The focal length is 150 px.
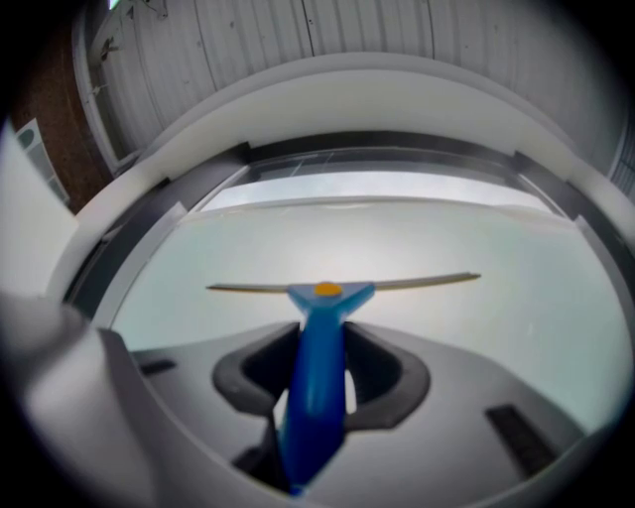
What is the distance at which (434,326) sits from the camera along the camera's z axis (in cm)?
12.1

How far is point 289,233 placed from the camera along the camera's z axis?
0.822ft

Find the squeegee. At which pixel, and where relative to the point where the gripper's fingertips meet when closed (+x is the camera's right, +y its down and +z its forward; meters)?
(319,338), offset (0.007, 0.005, -0.019)

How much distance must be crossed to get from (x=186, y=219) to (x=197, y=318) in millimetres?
412

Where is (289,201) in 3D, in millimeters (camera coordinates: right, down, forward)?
(-69, -105, 316)

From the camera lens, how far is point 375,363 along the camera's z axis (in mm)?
64

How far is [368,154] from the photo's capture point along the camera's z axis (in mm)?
623

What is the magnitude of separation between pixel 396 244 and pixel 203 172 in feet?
2.319

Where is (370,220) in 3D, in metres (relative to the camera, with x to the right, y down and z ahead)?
(0.084, -0.049, 0.242)

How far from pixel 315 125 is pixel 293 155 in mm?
188

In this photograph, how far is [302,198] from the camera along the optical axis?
1.029 feet

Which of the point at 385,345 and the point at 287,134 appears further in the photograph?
the point at 287,134

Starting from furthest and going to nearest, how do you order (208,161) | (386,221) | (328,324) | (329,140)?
1. (329,140)
2. (208,161)
3. (386,221)
4. (328,324)

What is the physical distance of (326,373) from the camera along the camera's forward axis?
72mm

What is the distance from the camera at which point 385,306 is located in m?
0.147

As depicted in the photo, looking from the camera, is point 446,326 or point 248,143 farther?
point 248,143

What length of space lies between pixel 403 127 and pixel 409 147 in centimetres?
11.2

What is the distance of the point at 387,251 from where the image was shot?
19.5cm
